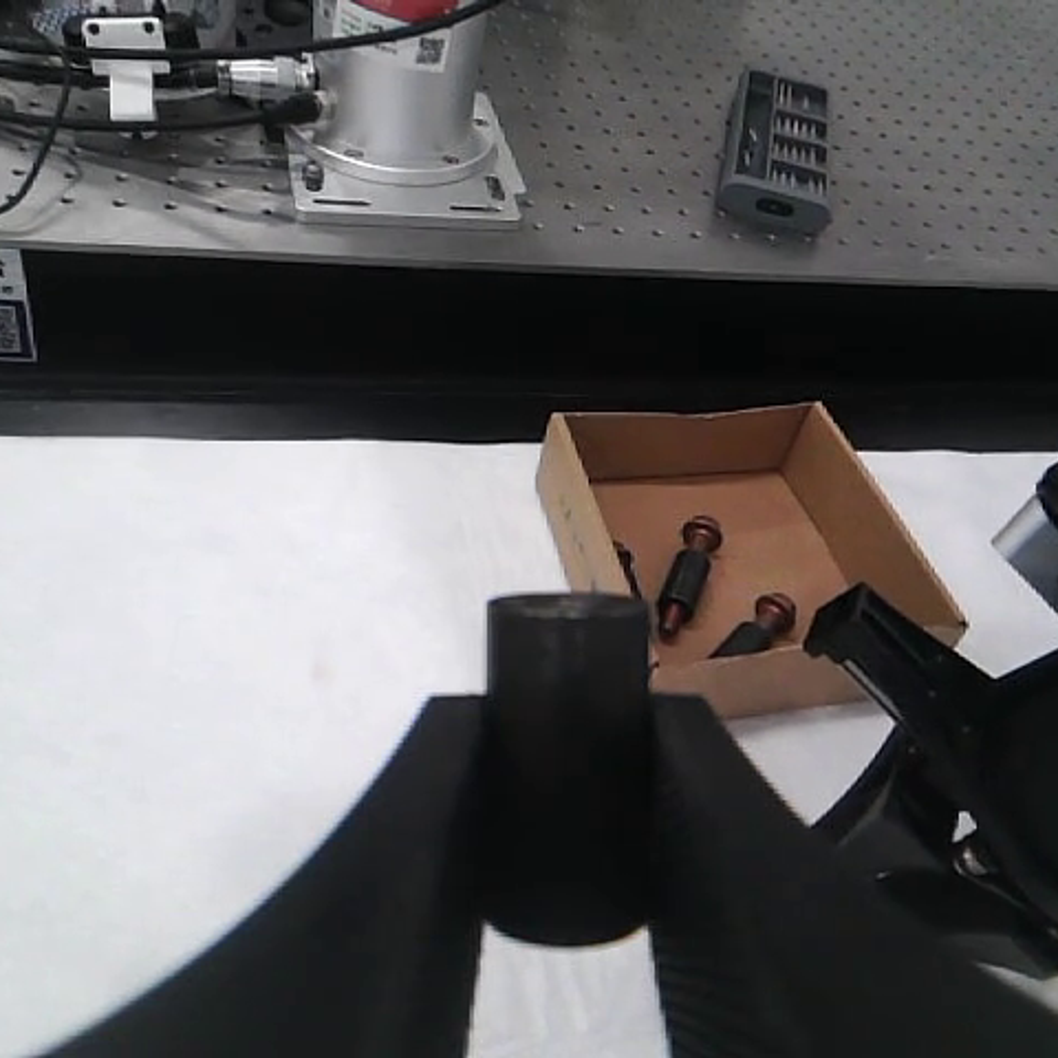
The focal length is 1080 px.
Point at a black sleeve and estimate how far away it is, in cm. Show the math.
Location: (565, 662)
Endpoints: (559, 946), (571, 594)
Apparent span = sqrt((571 - 559)**2 + (946 - 594)**2) = 352 px
True span ~ 3.5 cm
Distance from the camera = focal length * true span / apparent span = 1080 * 3.5 / 352 = 10.7 cm
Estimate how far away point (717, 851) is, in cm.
8.4
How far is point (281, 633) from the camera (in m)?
0.46
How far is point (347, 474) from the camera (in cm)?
52.7
